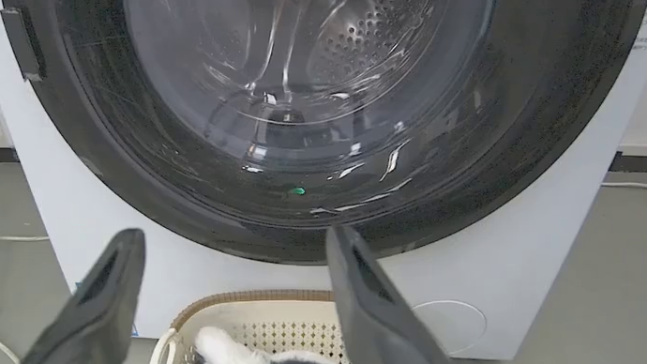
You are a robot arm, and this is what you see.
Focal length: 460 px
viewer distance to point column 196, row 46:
0.44m
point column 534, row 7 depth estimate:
0.37m
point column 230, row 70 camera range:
0.46m
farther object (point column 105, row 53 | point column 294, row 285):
point column 294, row 285
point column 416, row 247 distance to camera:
0.47m
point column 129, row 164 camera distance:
0.43m
